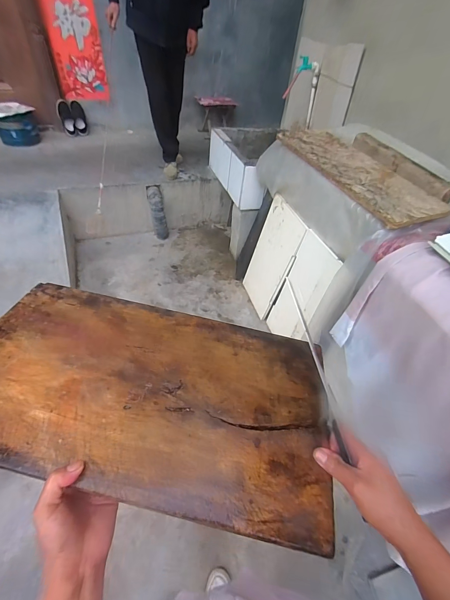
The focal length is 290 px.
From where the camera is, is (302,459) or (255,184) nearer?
(302,459)

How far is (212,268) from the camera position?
1977 millimetres

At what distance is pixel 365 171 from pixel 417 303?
0.570 metres

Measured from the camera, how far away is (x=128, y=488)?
31.1cm

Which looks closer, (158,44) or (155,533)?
(155,533)

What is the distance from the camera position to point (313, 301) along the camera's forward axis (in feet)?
4.204

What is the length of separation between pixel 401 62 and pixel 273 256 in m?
0.972

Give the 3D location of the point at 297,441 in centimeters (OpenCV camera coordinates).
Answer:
(9.0, 17.7, 35.9)

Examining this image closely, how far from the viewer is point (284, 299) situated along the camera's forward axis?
149.9cm

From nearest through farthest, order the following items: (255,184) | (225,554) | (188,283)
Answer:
(225,554) < (255,184) < (188,283)

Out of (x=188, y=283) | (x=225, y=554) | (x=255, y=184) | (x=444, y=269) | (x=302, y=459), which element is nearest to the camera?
(x=302, y=459)

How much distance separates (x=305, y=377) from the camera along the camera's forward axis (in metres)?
0.429

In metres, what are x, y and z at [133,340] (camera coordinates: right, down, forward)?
(-0.141, 0.063, 0.443)

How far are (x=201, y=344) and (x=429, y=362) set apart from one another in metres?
0.674

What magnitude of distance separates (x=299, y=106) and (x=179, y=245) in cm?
121.7

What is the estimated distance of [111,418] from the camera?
35.9 cm

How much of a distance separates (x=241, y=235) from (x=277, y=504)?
1.680 meters

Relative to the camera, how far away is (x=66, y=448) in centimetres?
33.1

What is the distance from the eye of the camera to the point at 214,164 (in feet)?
6.776

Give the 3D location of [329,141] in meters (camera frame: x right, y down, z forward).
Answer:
(0.461, -0.704, 1.272)

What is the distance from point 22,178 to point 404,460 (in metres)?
2.547

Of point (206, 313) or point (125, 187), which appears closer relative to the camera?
point (206, 313)

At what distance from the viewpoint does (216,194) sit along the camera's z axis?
2167mm
